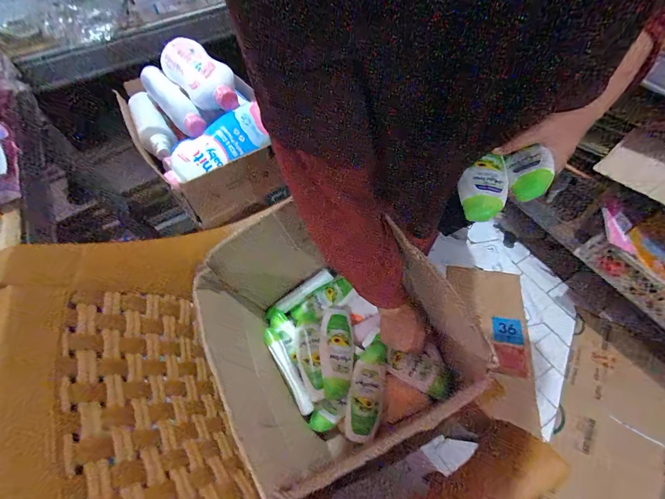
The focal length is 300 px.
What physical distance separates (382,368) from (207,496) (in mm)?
325

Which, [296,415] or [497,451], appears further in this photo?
[296,415]

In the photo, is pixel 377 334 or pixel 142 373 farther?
pixel 377 334

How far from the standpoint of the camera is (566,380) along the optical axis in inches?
38.81

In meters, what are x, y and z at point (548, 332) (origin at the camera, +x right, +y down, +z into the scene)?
(0.758, 0.292, 1.066)

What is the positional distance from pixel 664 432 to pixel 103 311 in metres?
1.44

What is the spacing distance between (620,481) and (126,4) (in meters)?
1.77

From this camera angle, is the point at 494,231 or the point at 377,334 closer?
the point at 377,334

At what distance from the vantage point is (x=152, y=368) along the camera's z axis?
1.372 feet

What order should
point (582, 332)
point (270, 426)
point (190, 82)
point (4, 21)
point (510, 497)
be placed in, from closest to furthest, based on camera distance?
point (510, 497) < point (270, 426) < point (190, 82) < point (4, 21) < point (582, 332)

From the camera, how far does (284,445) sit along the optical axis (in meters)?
0.51

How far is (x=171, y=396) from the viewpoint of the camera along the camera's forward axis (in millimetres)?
420

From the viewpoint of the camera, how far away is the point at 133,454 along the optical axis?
332 millimetres

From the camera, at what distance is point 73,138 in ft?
2.38

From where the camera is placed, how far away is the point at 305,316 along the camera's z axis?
2.126ft

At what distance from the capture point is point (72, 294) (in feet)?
1.21

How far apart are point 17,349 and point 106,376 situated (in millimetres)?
89

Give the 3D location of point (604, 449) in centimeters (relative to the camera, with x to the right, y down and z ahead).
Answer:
(80.7, 59.4, 90.0)

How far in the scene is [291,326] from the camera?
64.2 cm

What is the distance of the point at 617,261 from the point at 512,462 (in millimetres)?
722

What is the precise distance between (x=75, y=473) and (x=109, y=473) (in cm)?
3.1

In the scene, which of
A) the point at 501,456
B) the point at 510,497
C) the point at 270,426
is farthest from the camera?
the point at 270,426

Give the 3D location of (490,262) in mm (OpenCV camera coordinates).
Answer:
(634, 51, 1217)
